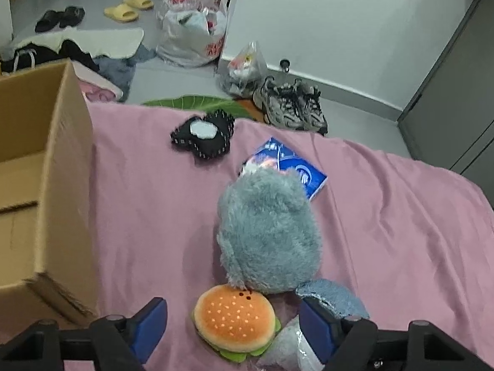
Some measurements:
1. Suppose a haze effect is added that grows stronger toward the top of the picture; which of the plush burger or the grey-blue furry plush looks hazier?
the grey-blue furry plush
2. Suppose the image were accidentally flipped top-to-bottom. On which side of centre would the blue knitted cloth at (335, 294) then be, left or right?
right
